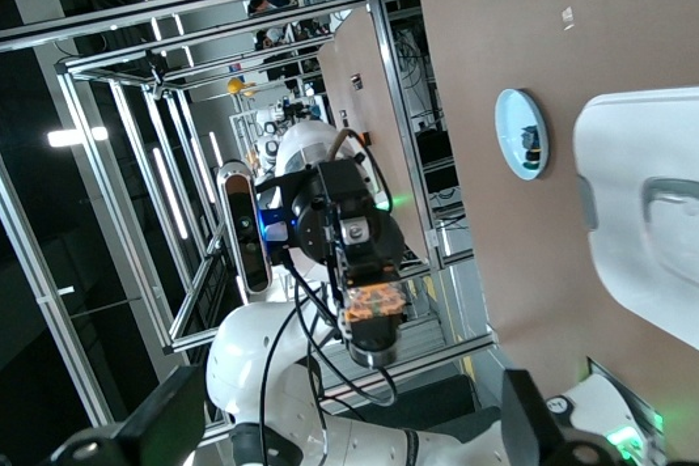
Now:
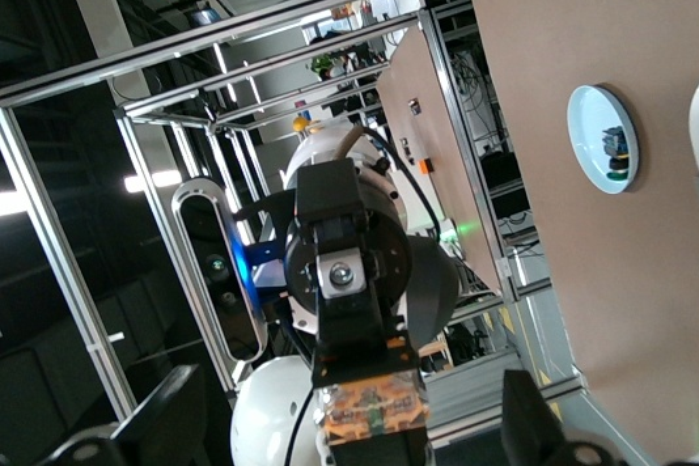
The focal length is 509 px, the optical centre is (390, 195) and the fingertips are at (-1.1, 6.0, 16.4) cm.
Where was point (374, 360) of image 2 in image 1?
[376, 277]
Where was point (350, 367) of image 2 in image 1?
[363, 280]
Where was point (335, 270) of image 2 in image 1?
[352, 228]
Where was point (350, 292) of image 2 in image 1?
[360, 241]
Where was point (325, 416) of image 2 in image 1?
[350, 305]
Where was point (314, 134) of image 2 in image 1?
[296, 125]
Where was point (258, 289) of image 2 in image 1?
[267, 242]
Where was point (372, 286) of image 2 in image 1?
[372, 238]
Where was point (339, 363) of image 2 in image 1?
[357, 278]
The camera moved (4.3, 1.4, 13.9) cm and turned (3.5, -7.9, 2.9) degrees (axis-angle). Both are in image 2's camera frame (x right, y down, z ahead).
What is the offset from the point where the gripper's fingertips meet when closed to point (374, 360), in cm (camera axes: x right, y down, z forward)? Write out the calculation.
Same point in image 1: (376, 277)
Lens distortion: small
With the camera's turn undone = (376, 277) rotated by (-3.5, 7.9, -2.9) degrees = (452, 309)
Disparity in x = 452 - 374 = 78 px
Pixels from centre = 452 - 390 = 62 px
Depth = (focal length * move right - pixels from centre * move ahead) / disparity = (509 * 4.3 - 62 * 13.9) / 78 = (2188.7 - 861.8) / 78 = 1326.9 / 78 = 17.0 cm
Right of the camera = (x - centre x) * depth / focal length = (374 - 390) * 17.0 / 509 = -0.5 cm
Down from the camera = (y - centre y) * depth / focal length = (360 - 195) * 17.0 / 509 = 5.5 cm
From the fingertips = (right, down, depth) - fingertips = (-0.5, 5.5, 17.0) - (-1.1, 6.0, 16.4) = (0.6, -0.5, 0.6) cm
Is that point where the fingertips would close? maybe
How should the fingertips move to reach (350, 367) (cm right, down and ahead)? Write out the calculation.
Same point in image 1: (363, 280)
Lens distortion: small
With the camera's turn undone = (363, 280) rotated by (-3.5, 7.9, -2.9) degrees = (439, 312)
Disparity in x = 439 - 350 = 89 px
Pixels from centre = 439 - 390 = 49 px
Depth = (focal length * move right - pixels from centre * move ahead) / disparity = (509 * 4.3 - 49 * 13.9) / 89 = (2188.7 - 681.1) / 89 = 1507.6 / 89 = 16.9 cm
Right of the camera = (x - centre x) * depth / focal length = (350 - 390) * 16.9 / 509 = -1.3 cm
Down from the camera = (y - centre y) * depth / focal length = (367 - 195) * 16.9 / 509 = 5.7 cm
From the fingertips = (right, down, depth) - fingertips = (-1.3, 5.7, 16.9) - (-1.1, 6.0, 16.4) = (-0.2, -0.3, 0.5) cm
Is that point where the fingertips would close? maybe
